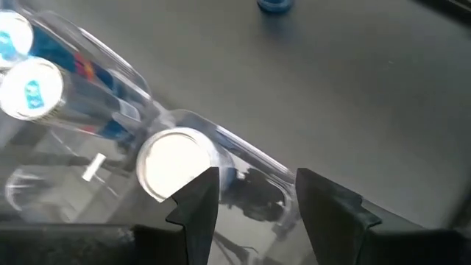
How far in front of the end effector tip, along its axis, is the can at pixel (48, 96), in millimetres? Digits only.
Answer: 92
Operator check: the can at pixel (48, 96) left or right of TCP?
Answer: left
